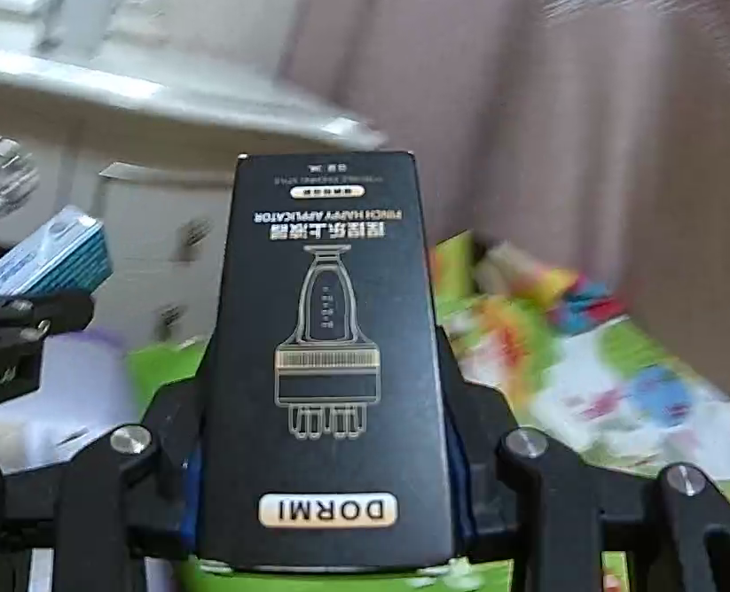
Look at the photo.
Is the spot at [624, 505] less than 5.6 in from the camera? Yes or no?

yes

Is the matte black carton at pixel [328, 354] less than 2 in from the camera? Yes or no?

no

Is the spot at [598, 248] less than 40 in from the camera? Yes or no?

yes

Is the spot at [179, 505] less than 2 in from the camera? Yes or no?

no

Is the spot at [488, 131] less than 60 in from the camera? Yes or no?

yes

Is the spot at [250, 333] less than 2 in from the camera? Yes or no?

no

